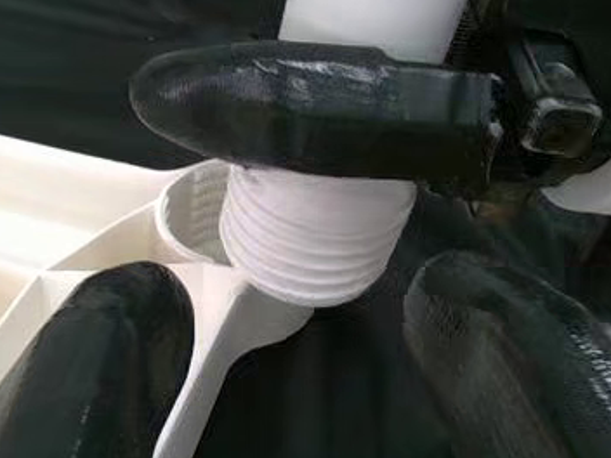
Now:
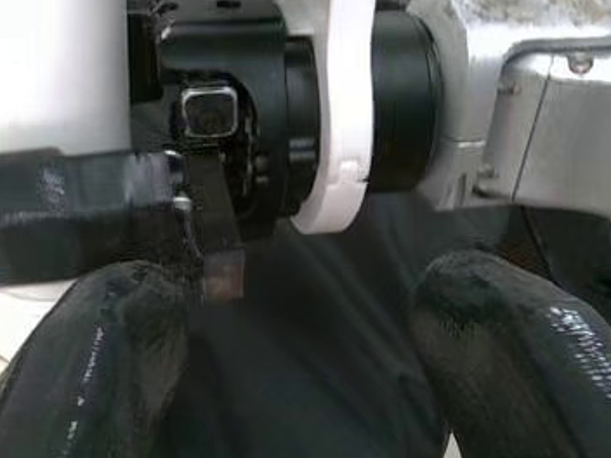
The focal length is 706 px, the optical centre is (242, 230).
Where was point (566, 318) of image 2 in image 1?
on the gripper
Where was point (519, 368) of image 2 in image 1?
on the gripper
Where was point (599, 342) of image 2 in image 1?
on the gripper
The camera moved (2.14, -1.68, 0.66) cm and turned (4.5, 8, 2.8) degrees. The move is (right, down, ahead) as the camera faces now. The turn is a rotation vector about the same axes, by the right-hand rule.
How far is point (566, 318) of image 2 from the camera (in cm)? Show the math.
In image 1: it moves with the camera, so can't triangulate
Depth ~ 7.3 cm
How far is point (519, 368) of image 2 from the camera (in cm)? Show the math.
In image 1: it moves with the camera, so can't triangulate
Depth ~ 7.2 cm
